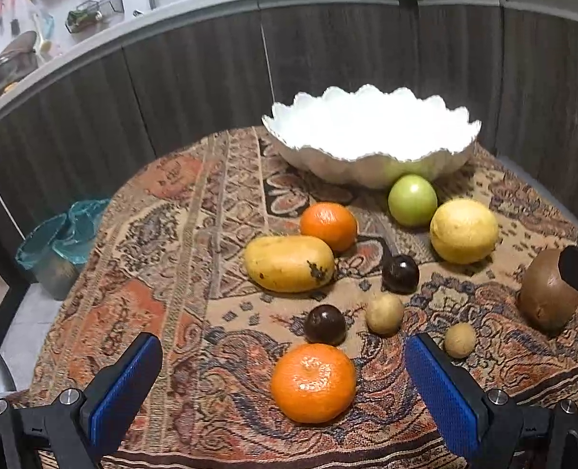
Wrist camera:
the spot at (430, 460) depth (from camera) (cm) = 11.0
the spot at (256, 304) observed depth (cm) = 21.7
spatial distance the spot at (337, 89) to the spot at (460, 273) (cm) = 37.4
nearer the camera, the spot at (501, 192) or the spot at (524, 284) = spot at (524, 284)
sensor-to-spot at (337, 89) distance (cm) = 45.6
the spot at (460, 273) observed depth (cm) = 21.4
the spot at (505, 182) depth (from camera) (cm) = 30.6
